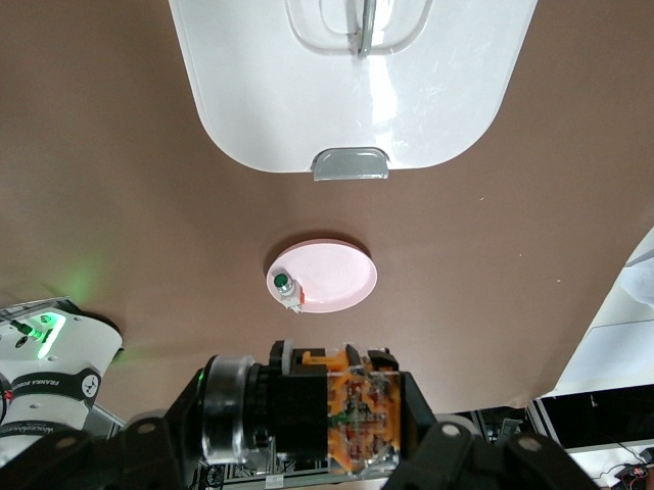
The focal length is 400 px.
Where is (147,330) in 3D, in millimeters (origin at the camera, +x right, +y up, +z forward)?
(-350, -155, 755)

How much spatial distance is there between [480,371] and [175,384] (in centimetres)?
73.9

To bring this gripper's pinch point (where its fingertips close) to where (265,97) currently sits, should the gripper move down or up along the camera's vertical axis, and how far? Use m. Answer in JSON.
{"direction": "up", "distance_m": 0.172}

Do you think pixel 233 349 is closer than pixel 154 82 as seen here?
No

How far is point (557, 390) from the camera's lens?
3.616 feet

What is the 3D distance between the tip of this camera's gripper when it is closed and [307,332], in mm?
640

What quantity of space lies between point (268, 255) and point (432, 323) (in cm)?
38.0

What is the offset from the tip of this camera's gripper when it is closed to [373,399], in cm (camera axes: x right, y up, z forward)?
(2.4, 1.5, -3.9)

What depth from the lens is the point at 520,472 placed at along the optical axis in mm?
96

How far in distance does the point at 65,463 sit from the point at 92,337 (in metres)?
0.708

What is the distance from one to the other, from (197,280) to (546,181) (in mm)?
555

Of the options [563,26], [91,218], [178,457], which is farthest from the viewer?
[91,218]

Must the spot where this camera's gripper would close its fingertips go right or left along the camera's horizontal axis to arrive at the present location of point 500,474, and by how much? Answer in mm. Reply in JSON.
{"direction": "right", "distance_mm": 54}

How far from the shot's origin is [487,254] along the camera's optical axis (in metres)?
0.661

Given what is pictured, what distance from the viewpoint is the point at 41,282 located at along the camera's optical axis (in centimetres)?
63.6

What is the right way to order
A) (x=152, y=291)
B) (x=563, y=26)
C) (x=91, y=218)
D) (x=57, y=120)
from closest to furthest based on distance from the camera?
(x=563, y=26) → (x=57, y=120) → (x=91, y=218) → (x=152, y=291)

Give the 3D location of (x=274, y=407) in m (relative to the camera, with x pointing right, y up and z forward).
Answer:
(-0.018, -0.050, 0.124)

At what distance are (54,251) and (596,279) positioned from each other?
3.025 ft

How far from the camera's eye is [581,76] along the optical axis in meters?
0.446

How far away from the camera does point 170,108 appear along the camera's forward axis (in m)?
0.443

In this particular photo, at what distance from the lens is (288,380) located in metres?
0.124

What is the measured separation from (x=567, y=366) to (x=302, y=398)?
3.603 feet

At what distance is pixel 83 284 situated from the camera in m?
0.647

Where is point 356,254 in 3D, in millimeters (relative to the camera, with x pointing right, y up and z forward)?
(40, -8, 622)

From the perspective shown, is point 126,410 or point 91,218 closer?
point 91,218

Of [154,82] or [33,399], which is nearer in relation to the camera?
[154,82]

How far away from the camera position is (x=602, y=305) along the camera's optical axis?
80.2cm
